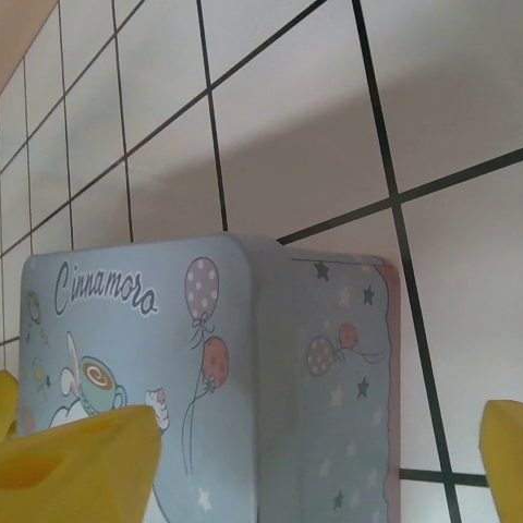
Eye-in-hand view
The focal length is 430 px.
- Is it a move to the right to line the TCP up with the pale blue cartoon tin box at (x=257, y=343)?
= no
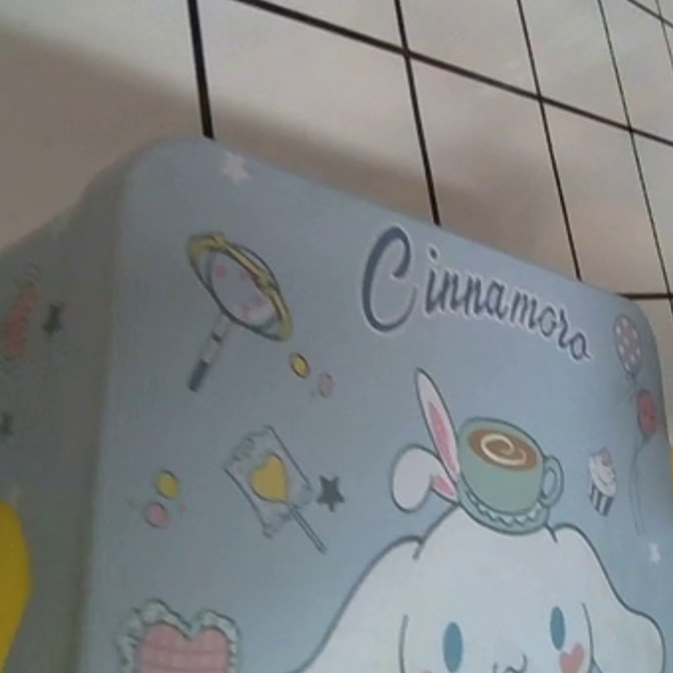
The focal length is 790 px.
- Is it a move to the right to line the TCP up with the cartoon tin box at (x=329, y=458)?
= no
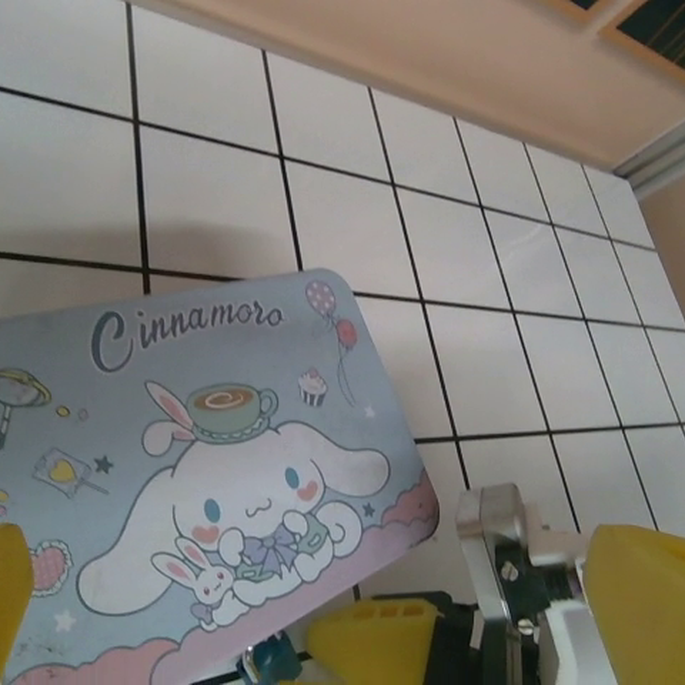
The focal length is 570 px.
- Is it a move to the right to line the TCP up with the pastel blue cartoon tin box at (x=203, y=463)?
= no
